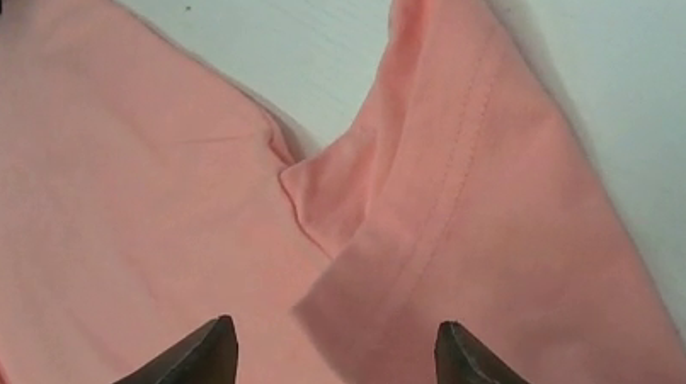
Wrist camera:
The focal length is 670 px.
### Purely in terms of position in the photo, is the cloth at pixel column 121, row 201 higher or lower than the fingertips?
higher

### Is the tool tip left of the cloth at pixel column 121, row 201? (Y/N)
N

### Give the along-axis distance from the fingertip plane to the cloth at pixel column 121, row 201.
0.159 metres

